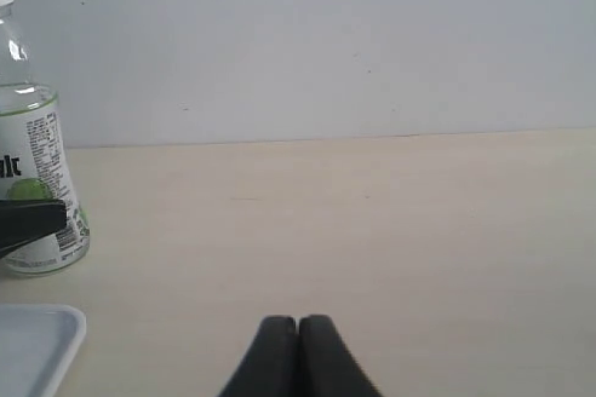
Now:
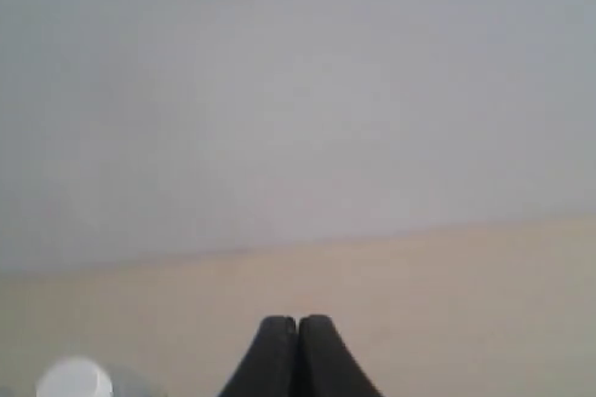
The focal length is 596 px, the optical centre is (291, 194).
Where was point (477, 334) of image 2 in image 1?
[334, 190]
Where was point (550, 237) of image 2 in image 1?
[409, 141]
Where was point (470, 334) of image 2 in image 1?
[327, 190]
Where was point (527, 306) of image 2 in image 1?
[382, 176]
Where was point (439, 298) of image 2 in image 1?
[301, 170]
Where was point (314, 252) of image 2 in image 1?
[184, 141]
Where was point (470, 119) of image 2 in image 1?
out of view
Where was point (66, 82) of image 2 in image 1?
out of view
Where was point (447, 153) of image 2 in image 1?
[322, 34]
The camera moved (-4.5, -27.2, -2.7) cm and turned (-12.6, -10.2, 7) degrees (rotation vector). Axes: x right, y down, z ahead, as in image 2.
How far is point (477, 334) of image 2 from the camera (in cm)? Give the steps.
Same point in image 1: (334, 190)
Lens distortion: small
Without the rotation = (334, 190) rotated by (12.6, 10.2, -7) degrees = (437, 42)
Parallax in y = 42 - 334 = -292 px
Pixels from centre = 42 - 194 = -152 px
Depth = (focal length · move down - pixels from centre · move ahead) / parallax = (596 · (-27.2) - (-152) · (-2.7)) / (-292) = (-16211.2 - 410.4) / (-292) = -16621.6 / (-292) = 56.9 cm
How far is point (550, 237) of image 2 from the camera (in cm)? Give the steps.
Same point in image 1: (409, 141)
Lens distortion: small
Without the rotation = (409, 141) rotated by (12.6, 10.2, -7) degrees = (517, -26)
Parallax in y = -26 - 237 = -263 px
Pixels from centre = -26 - 194 = -220 px
Depth = (focal length · move down - pixels from centre · move ahead) / parallax = (596 · (-27.2) - (-220) · (-2.7)) / (-263) = (-16211.2 - 594) / (-263) = -16805.2 / (-263) = 63.9 cm
